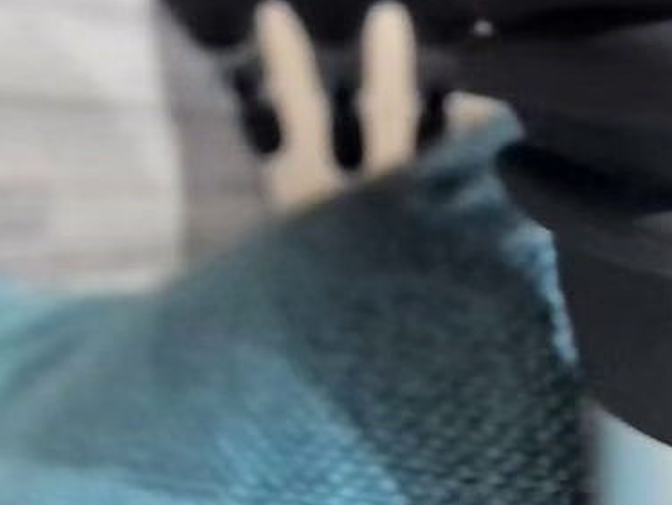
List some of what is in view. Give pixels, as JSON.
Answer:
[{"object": "cushion", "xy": [186, 486]}]

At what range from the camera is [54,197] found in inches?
22.54

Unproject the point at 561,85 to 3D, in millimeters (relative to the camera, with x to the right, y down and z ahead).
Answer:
(24, -18, 57)

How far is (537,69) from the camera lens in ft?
0.19

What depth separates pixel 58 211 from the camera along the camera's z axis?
57.2 cm

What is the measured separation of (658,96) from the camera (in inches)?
1.98

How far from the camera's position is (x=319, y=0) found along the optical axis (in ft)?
0.42

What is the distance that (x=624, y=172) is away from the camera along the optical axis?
0.189 ft

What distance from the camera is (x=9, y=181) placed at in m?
0.56

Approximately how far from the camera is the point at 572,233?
6.2 cm
